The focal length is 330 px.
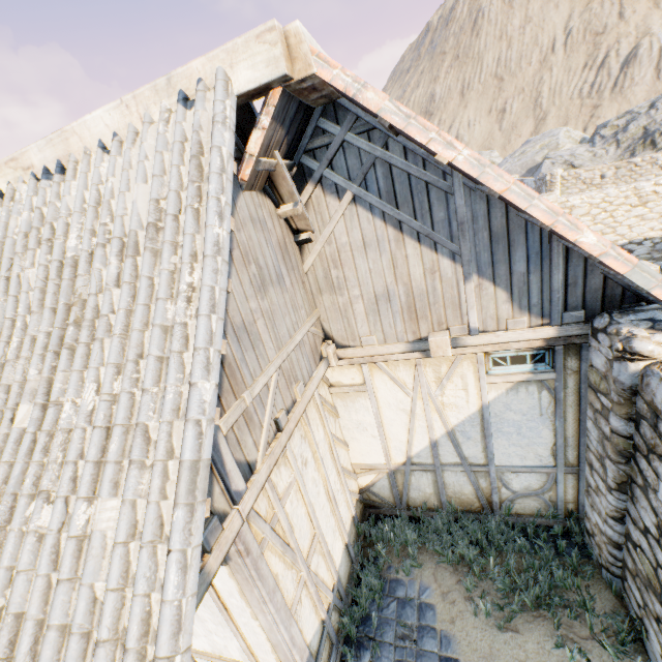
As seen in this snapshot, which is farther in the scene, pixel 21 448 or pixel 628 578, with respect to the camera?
pixel 628 578

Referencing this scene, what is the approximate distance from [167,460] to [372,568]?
405cm

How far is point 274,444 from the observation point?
2818 mm

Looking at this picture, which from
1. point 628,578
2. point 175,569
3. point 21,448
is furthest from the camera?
point 628,578

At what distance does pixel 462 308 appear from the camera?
364 cm

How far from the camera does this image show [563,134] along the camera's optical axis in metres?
29.6

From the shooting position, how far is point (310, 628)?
3439 mm

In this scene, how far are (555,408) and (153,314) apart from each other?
4.33 metres

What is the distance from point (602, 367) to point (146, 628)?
3.94 m

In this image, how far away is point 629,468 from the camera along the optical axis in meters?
3.16

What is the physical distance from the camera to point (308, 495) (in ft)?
12.1

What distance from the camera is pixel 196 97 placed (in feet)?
8.01

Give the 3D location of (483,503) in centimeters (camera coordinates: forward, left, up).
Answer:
(481, -222, -250)

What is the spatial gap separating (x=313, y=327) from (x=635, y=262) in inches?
115

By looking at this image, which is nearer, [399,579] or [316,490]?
[316,490]

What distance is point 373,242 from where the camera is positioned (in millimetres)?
3631

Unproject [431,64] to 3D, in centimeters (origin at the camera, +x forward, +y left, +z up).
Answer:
(7300, -2224, 5874)

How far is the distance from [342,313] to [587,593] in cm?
433

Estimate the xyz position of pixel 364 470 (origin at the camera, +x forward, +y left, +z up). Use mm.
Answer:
(5215, -530, -2192)

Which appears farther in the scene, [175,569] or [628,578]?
[628,578]

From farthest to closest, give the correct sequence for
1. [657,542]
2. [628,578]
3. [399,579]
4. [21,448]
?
1. [399,579]
2. [628,578]
3. [657,542]
4. [21,448]

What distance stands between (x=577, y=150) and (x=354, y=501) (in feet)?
103

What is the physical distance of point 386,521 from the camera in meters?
5.17
